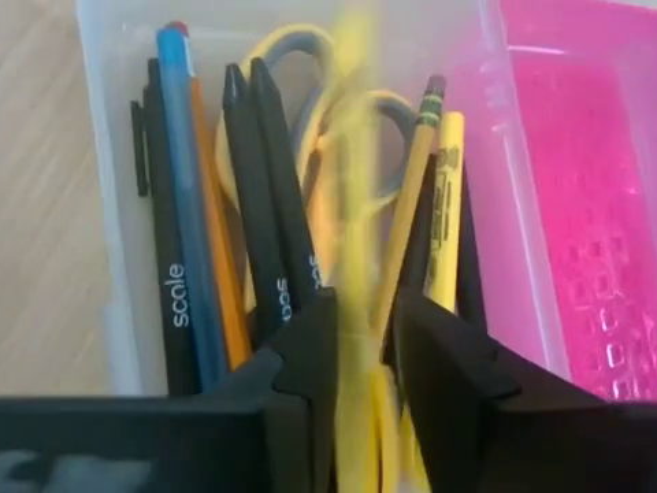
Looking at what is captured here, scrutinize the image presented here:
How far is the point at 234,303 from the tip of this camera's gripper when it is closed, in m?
0.041

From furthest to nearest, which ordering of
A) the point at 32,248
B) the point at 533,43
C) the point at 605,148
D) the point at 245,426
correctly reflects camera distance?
1. the point at 605,148
2. the point at 533,43
3. the point at 32,248
4. the point at 245,426

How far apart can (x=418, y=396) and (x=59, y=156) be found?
11.8 centimetres

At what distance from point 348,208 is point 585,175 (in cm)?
14.7

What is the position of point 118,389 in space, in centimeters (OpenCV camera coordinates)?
(-6.0, 4.1, 12.6)

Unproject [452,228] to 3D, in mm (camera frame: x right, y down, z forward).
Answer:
(44, -7, 158)

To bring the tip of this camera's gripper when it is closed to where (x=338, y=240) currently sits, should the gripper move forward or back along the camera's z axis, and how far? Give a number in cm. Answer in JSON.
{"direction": "forward", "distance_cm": 2.7}

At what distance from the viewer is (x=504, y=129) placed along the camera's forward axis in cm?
15.2

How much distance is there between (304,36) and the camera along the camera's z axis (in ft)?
0.479

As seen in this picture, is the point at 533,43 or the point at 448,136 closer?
the point at 448,136

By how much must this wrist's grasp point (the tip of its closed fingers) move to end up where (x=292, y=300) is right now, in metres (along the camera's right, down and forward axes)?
(-0.019, -0.003, 0.016)

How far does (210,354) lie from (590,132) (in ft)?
0.695

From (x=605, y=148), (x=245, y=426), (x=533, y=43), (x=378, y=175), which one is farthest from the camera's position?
(x=605, y=148)

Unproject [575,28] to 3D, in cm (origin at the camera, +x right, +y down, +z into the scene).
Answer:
(11.4, -10.1, 20.5)

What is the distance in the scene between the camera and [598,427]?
0.137 ft

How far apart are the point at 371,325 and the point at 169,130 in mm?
82

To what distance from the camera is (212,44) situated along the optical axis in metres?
0.141

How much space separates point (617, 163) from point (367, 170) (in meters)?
0.161

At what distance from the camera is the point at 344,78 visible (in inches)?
5.89

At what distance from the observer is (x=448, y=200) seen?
158 mm

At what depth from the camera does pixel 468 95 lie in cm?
15.9

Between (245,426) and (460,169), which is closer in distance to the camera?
(245,426)

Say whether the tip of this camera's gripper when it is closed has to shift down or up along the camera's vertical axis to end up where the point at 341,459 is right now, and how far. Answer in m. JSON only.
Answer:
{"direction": "down", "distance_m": 0.035}

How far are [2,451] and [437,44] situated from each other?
0.564 ft

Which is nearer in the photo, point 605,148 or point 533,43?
point 533,43

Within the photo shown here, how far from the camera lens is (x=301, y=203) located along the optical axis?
130 mm

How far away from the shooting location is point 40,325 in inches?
4.74
